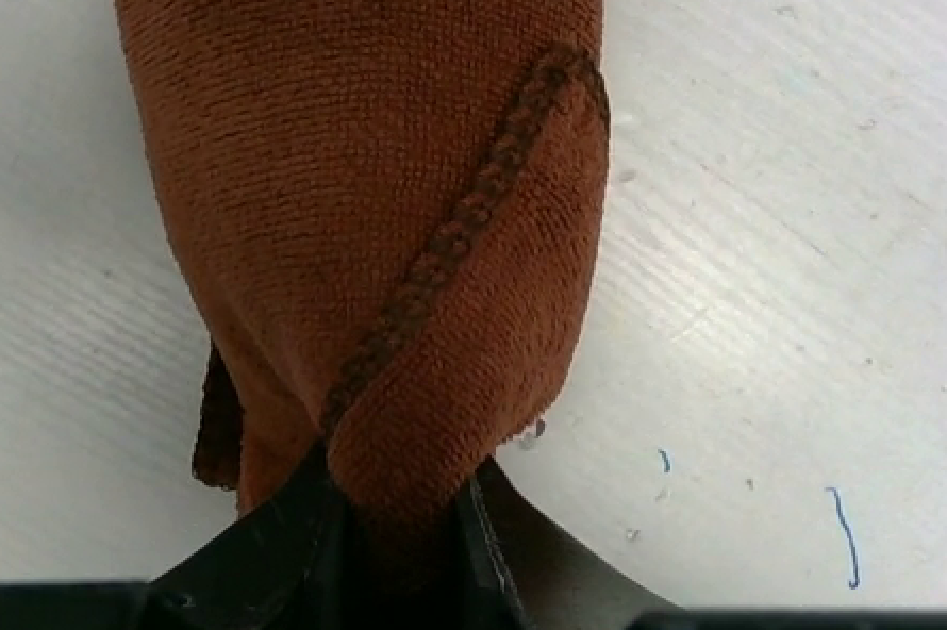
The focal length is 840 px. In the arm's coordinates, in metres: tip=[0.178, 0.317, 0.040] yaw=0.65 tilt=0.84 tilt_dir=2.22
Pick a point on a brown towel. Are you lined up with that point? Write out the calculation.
Brown towel: pixel (358, 5)
Spot straight below the gripper: (402, 448)
Offset right in the picture ≈ -0.006 m
Offset up in the picture ≈ 0.065 m
Picture right, in the arm's axes = (cos(yaw), sin(yaw)) = (cos(0.65), sin(0.65)) = (0.796, 0.605)
Picture up, in the arm's axes = (-sin(yaw), cos(yaw)) = (-0.605, 0.796)
Move = offset right · picture right + offset up · picture up = -0.006 · (0.796, 0.605) + 0.065 · (-0.605, 0.796) = (-0.044, 0.048) m
New position = tip + move = (0.178, 0.317) + (-0.044, 0.048) = (0.134, 0.365) m
Distance to move = √((-0.044)² + 0.048²) = 0.065 m
Lined up (within 0.02 m)? 0.065 ≥ 0.02, so no
